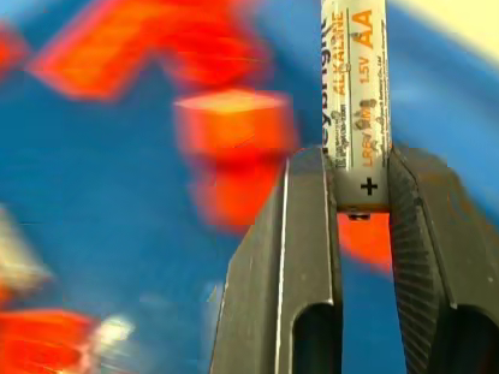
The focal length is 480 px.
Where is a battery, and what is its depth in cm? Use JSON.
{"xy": [354, 21], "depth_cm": 10.1}
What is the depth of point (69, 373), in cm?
15.7
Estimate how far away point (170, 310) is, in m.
0.17
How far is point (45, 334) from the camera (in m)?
0.17
